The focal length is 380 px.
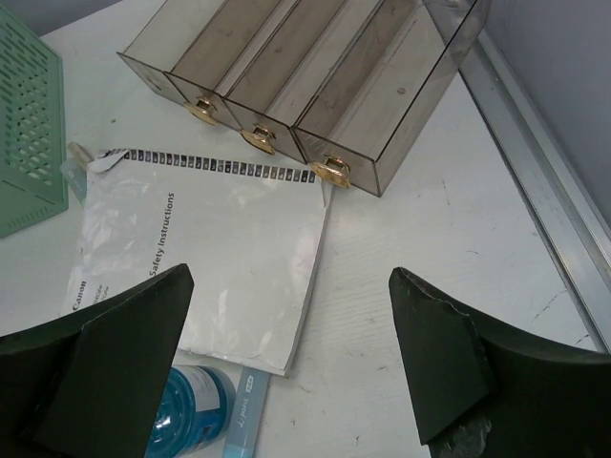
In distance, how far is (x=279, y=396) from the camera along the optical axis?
11.95 inches

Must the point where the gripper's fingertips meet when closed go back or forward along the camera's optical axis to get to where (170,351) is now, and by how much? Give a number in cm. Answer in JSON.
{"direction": "back", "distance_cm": 2.0}

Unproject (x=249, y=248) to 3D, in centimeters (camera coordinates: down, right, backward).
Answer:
(1.3, -5.3, -35.5)

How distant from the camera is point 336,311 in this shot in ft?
1.033

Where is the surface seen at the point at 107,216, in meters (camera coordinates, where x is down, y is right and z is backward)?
(-0.020, -0.216, -0.405)

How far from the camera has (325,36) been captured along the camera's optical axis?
41.6 centimetres

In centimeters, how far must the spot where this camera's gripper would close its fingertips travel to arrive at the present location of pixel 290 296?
18.1

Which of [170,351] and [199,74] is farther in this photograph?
[199,74]

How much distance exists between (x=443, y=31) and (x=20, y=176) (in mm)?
460

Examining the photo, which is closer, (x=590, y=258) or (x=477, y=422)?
(x=477, y=422)

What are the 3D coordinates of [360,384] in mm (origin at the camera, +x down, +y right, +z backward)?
(117, 42, -290)

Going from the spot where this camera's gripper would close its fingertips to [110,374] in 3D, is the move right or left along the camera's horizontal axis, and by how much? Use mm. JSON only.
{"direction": "left", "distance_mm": 41}

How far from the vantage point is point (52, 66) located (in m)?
0.507

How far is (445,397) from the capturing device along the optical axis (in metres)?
0.094

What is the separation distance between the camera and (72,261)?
1.333ft

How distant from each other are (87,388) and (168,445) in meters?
0.198

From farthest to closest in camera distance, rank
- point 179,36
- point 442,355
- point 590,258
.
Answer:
1. point 179,36
2. point 590,258
3. point 442,355

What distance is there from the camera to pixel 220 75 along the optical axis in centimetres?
43.2

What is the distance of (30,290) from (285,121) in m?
0.337

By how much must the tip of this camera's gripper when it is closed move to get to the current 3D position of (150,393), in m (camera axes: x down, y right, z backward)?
(0.032, -0.041, 0.036)

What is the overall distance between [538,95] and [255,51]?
0.304 metres

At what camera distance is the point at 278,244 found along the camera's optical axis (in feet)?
1.139

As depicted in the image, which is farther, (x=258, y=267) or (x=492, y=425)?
(x=258, y=267)

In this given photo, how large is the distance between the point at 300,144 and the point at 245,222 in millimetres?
93

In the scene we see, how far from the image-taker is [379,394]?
0.934 ft

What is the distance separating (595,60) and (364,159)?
0.189 metres

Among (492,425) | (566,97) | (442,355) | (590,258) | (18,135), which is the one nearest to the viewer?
(492,425)
